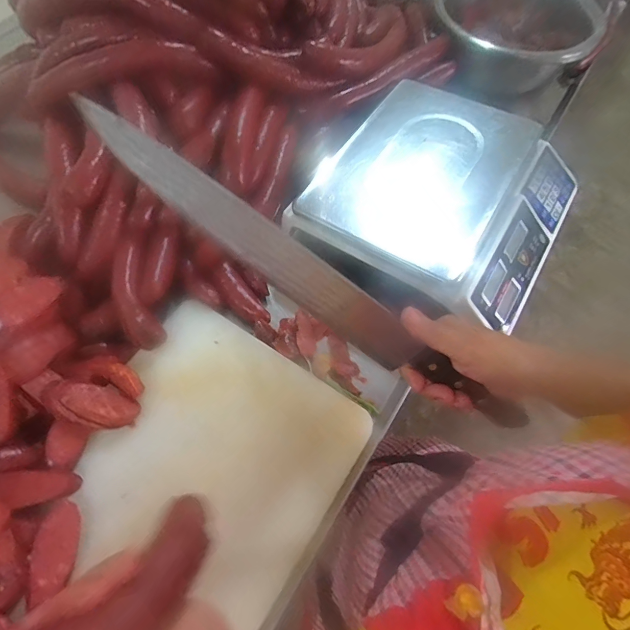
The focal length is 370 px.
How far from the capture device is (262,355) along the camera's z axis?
47.1 centimetres

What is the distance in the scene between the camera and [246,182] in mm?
482

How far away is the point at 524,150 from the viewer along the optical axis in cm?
52.0

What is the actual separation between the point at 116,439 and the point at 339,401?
26.1cm

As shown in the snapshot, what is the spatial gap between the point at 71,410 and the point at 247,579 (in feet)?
0.846

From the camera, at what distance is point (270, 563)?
38.4 centimetres

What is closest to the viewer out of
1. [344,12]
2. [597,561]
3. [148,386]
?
[597,561]

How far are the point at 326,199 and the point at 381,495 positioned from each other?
353 millimetres

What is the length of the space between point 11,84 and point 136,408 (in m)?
0.598

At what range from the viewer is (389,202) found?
58.1cm

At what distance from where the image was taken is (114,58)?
1.526ft

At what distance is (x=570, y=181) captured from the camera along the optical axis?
0.587 m

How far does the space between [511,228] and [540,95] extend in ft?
1.447

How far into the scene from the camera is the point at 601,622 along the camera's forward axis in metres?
0.155

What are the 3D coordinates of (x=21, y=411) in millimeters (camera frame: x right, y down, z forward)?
(-317, 104, 403)

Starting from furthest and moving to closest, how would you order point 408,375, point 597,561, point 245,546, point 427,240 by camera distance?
point 427,240
point 245,546
point 408,375
point 597,561

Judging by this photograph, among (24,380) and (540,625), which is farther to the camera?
(24,380)

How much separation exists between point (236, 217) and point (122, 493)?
34.1 cm

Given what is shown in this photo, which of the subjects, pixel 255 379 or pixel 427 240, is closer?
pixel 255 379

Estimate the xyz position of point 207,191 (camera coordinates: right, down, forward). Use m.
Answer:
(-0.071, -0.082, 0.249)

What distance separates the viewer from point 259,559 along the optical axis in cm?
38.5

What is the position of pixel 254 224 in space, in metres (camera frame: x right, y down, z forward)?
(-0.042, -0.063, 0.258)

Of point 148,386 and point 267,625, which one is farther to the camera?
point 148,386
